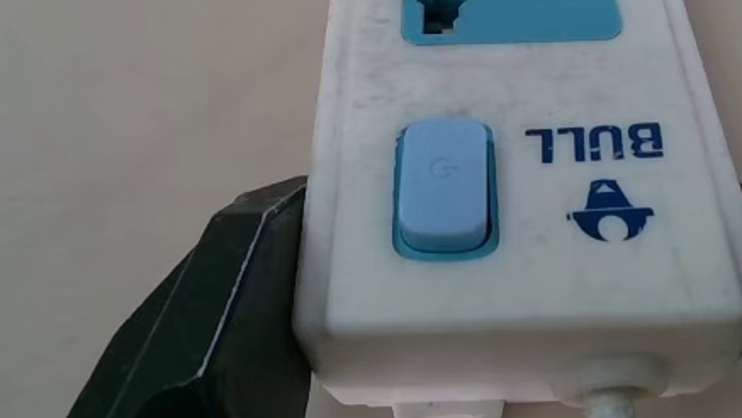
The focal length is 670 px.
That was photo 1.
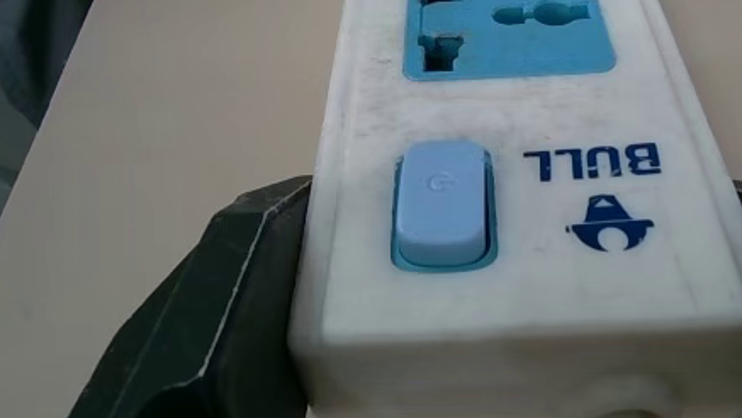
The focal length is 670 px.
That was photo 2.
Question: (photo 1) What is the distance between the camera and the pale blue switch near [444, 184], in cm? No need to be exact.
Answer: 8 cm

